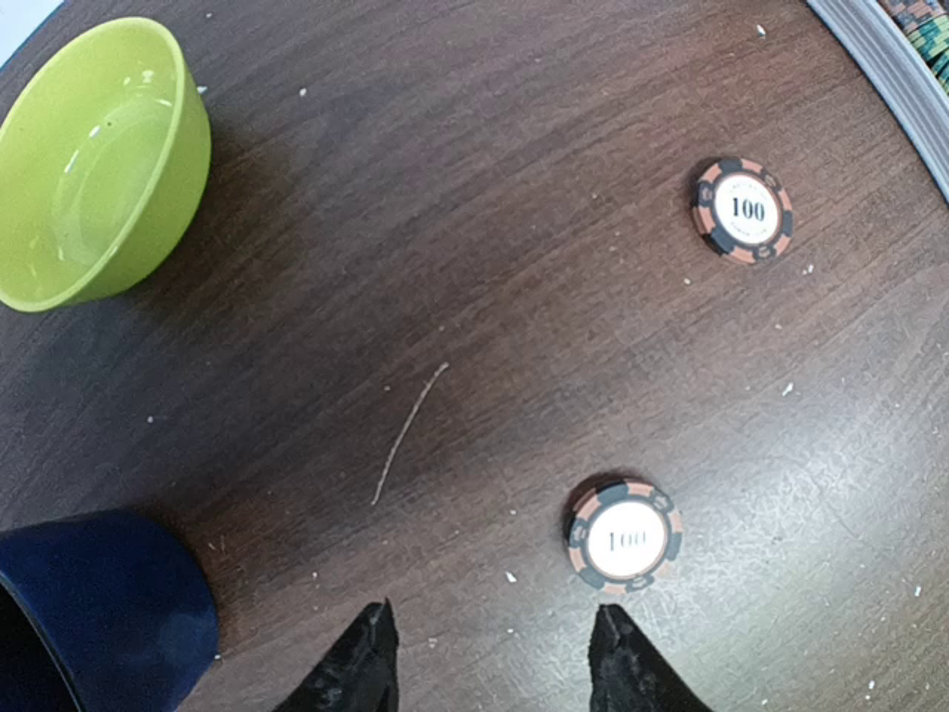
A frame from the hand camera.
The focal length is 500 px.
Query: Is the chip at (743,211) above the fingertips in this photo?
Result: Yes.
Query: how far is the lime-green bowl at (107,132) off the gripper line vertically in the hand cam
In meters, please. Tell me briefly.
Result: A correction of 0.117m up.
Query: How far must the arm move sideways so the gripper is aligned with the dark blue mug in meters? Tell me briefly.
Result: About 0.115m left.
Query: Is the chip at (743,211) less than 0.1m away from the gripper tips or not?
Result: no
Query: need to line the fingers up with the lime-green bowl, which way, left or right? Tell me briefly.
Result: Left for the lime-green bowl.
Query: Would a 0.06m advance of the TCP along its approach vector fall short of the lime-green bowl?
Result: yes
